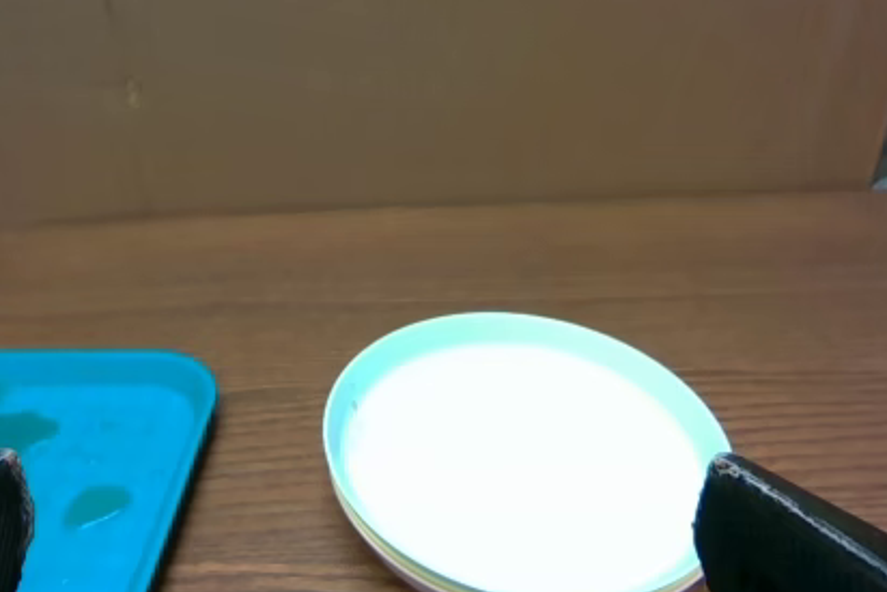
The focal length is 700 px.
Q: 3in forward along the gripper axis — would that still leave it short of the top plate @ (522, 442)? Answer yes or no.
A: yes
Q: Is the top plate @ (522, 442) sitting left or right of the fingertips?
A: right
